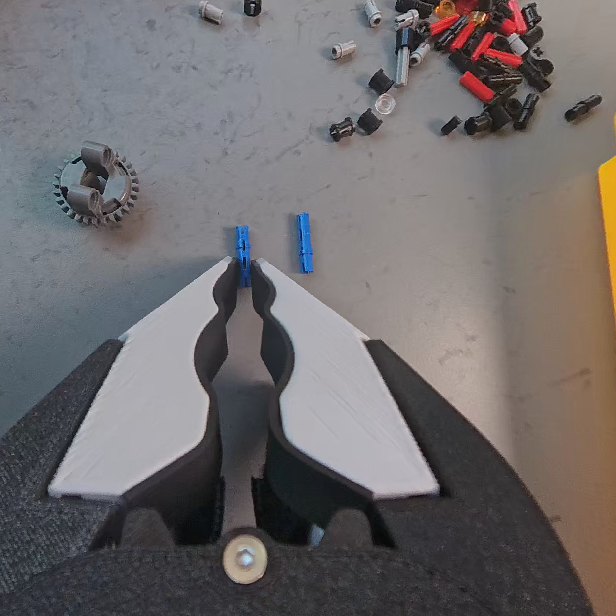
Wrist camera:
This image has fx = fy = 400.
lens-to-point (95, 442) distance (m) = 0.07
distance camera to point (3, 206) (m) = 0.13
point (330, 196) distance from lens (m) = 0.17
point (145, 172) camera distance (m) = 0.15
point (597, 418) depth value (m) = 0.18
